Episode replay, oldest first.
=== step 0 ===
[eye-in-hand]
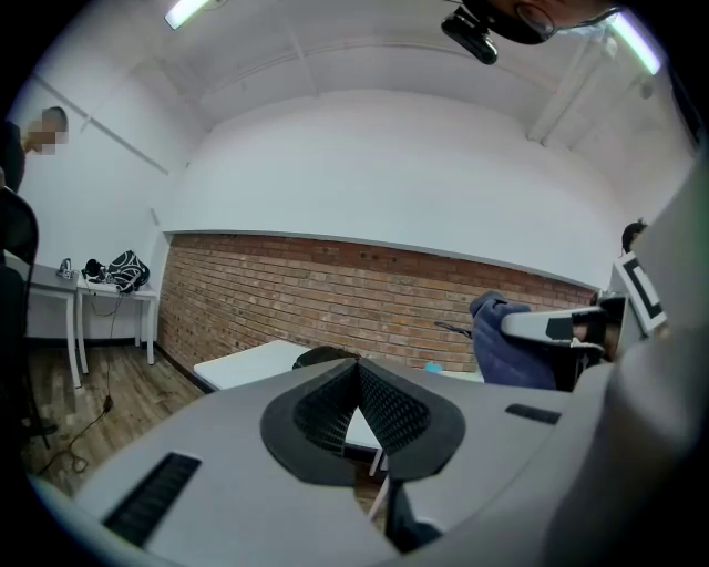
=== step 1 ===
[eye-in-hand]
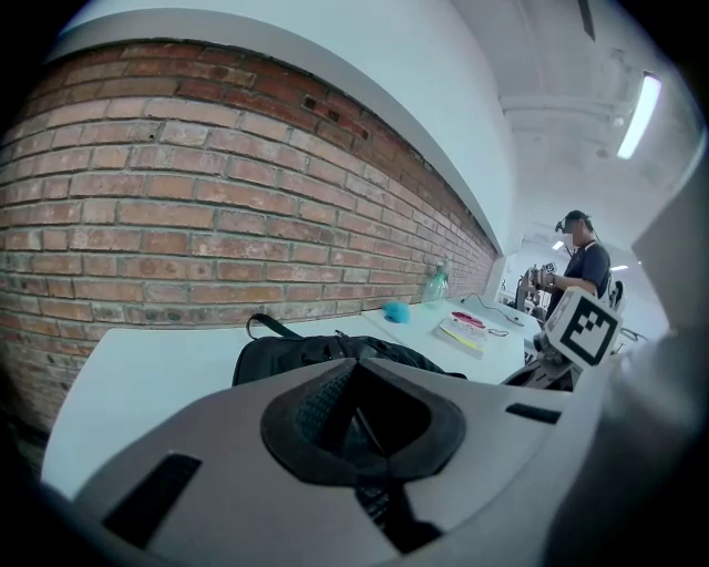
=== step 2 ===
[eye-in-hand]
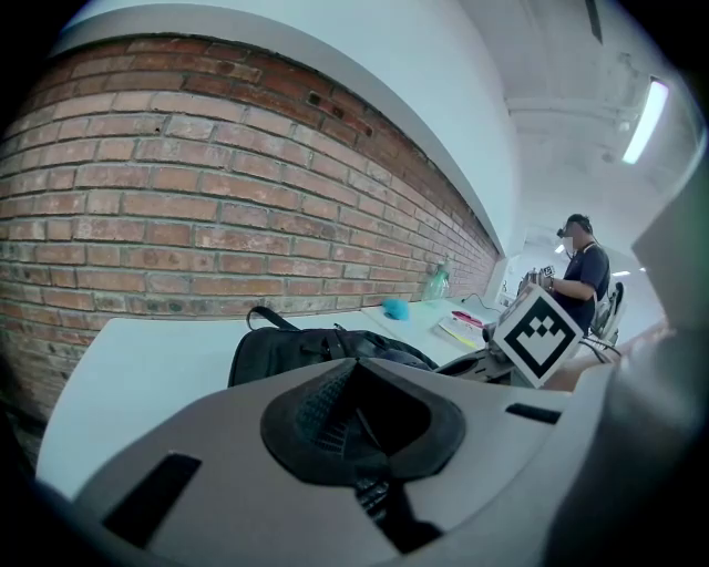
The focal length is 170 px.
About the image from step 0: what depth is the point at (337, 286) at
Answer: Around 101.2 centimetres.
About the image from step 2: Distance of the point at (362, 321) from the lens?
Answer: I'd say 58.0 centimetres.
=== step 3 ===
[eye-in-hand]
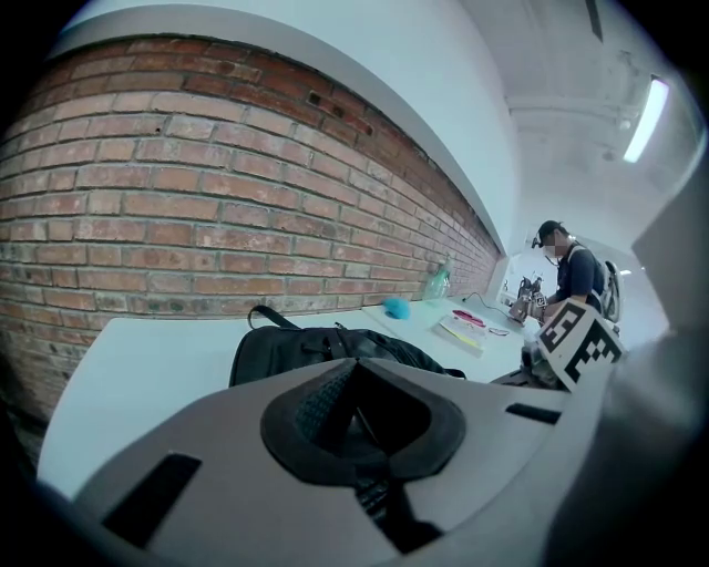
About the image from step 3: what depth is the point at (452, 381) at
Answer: It's about 7.2 centimetres away.
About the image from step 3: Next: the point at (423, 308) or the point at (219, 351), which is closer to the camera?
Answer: The point at (219, 351) is closer.
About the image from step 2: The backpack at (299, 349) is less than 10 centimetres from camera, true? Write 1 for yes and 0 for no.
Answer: 0
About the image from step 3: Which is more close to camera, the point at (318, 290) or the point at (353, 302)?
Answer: The point at (318, 290) sits closer.
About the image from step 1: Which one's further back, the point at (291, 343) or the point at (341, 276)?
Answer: That would be the point at (341, 276).
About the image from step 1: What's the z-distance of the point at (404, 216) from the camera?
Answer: Looks like 64.8 centimetres.
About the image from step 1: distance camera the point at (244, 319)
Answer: Somewhere near 39.7 centimetres.
